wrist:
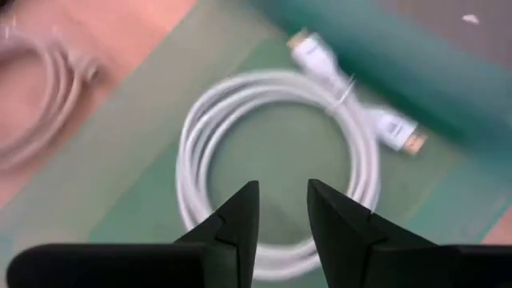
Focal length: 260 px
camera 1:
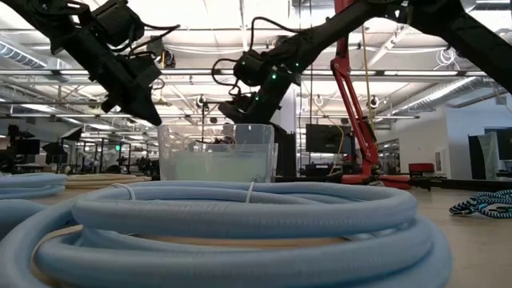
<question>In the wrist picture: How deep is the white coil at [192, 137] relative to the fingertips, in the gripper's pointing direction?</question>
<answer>It's 3.2 inches.</answer>
